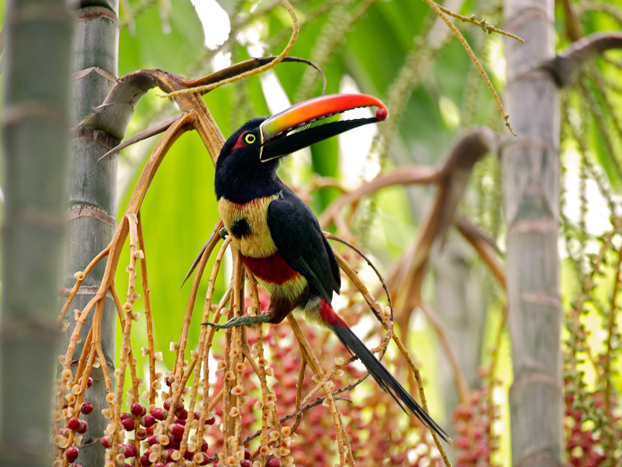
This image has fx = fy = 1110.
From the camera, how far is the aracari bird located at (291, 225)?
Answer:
976 mm
